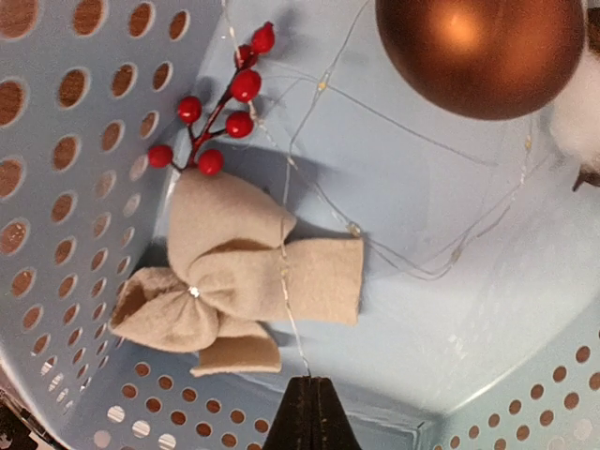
* **the perforated basket wall located at column 56, row 141 to the beige felt bow located at column 235, row 282 dist:** 7.7 centimeters.
* **farther object (the beige felt bow located at column 235, row 282 | the surface at column 462, row 129):** The beige felt bow located at column 235, row 282.
* **the surface at column 167, row 36 depth estimate:** 6.6 centimeters.
